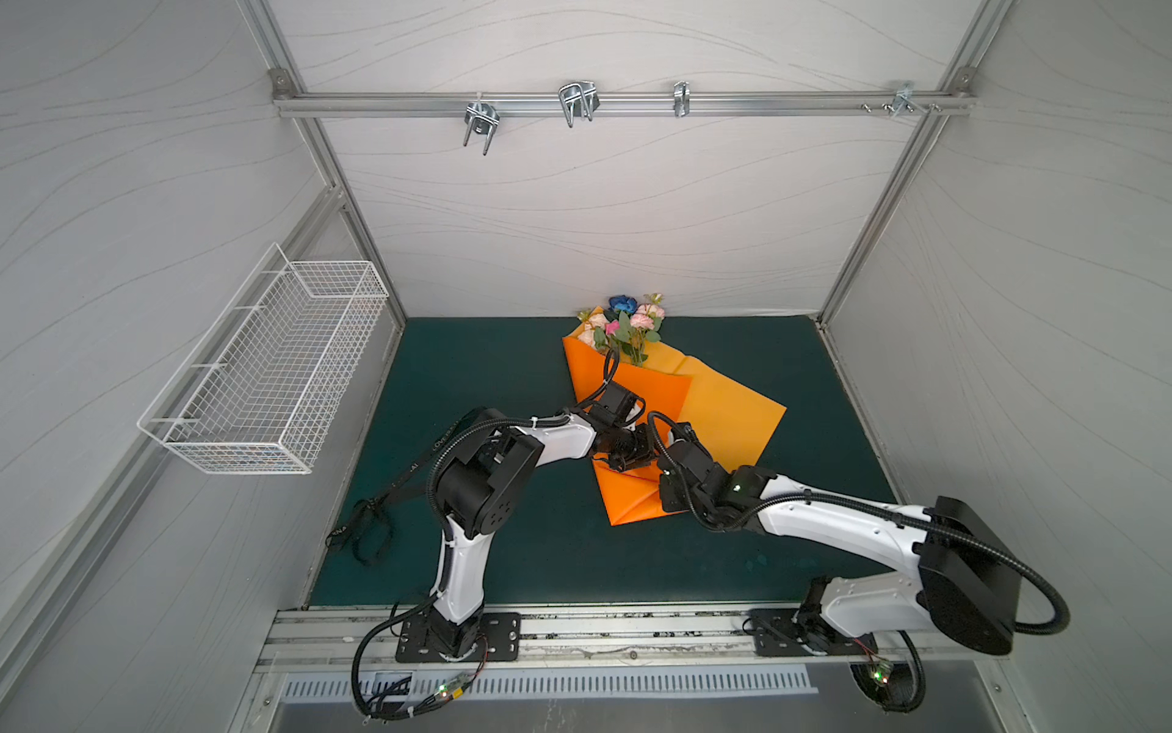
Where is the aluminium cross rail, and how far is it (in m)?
(301, 104), 0.802 m
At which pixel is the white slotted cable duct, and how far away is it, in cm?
(515, 682), 71.3 cm
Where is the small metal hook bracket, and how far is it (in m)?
(681, 105), 0.798 m
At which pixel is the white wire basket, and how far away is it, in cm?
(263, 390), 69.6 cm
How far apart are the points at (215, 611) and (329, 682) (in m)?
0.207
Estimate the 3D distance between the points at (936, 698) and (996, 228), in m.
0.771
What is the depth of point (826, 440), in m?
1.007
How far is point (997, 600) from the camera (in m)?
0.433
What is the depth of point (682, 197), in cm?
98.9
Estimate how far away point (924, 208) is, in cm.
91.6
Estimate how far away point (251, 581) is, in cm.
72.1
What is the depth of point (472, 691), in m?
0.707
